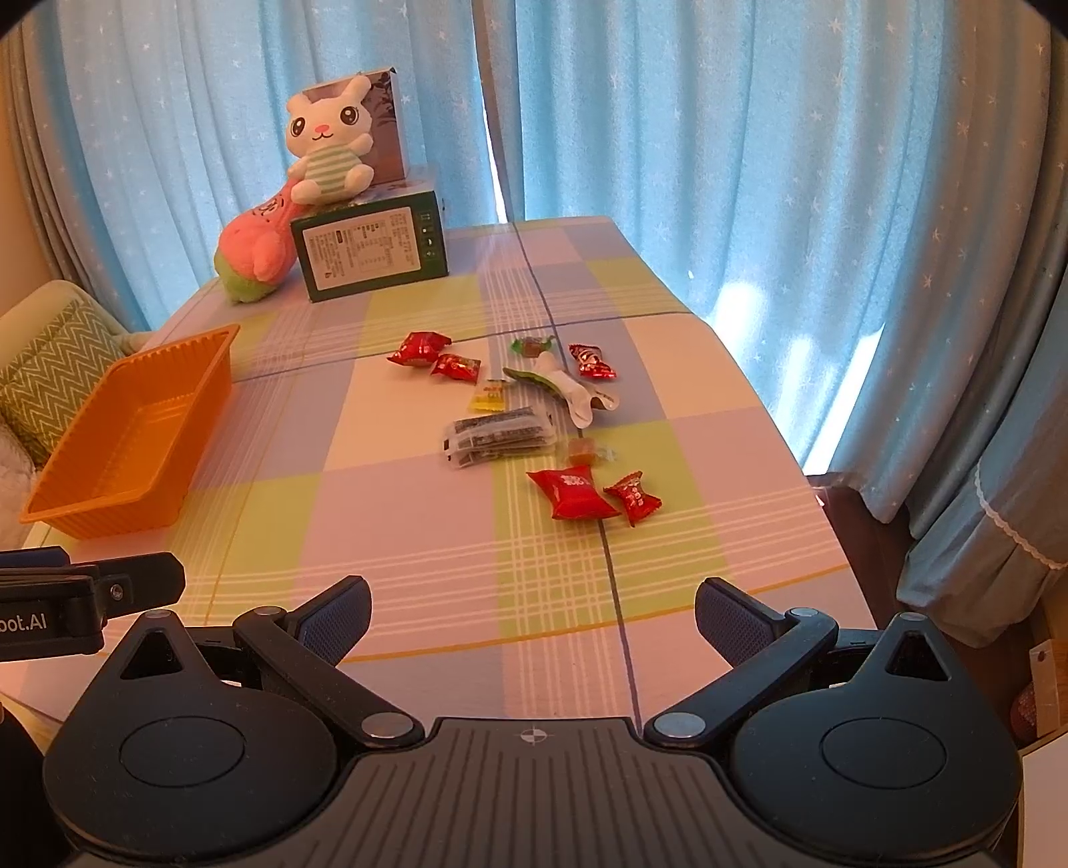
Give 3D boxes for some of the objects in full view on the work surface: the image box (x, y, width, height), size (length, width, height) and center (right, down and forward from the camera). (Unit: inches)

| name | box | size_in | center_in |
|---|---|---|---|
| red candy packet | [527, 465, 93, 54] | [2.3, 1.7, 1.1] | [1.1, 1.6, 13.7] |
| red candy packet | [604, 471, 59, 56] | [1.3, 1.0, 0.8] | [2.8, 1.8, 13.6] |

